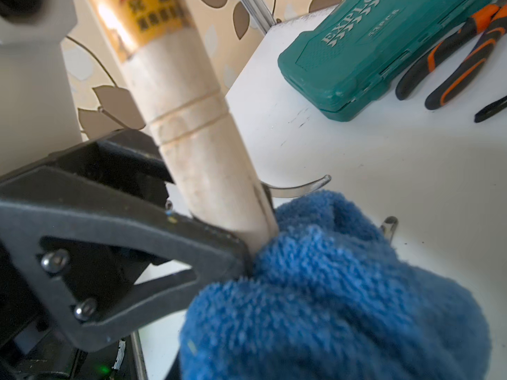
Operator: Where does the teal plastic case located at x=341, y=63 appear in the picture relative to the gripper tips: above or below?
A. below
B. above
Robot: B.
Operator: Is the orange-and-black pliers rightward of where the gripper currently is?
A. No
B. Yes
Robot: B.
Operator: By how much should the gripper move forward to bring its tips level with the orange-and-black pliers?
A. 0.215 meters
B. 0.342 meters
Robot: A.
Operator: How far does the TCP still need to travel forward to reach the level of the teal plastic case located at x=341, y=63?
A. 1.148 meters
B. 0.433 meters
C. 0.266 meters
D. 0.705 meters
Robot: C.
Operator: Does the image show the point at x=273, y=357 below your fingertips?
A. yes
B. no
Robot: A.
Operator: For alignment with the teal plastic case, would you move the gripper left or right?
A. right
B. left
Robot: A.
